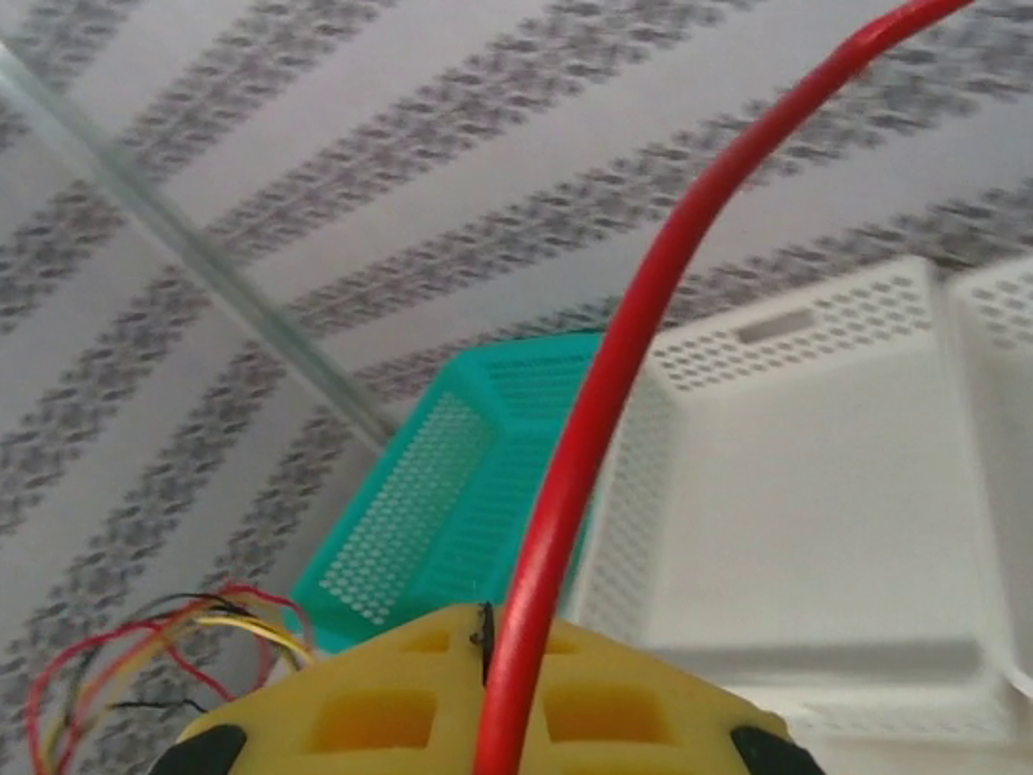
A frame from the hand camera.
Please tell me the depth of the white basket seen at (789, 543) as seen from the camera. (Unit: m)
Somewhere near 0.551 m.
Ignore everything else; how wide is the white basket seen at (789, 543)? (Unit: m)
My estimate is 0.258 m.
Give the depth of the teal basket seen at (424, 541) relative to the camera. (Unit: m)
About 0.802 m from the camera.
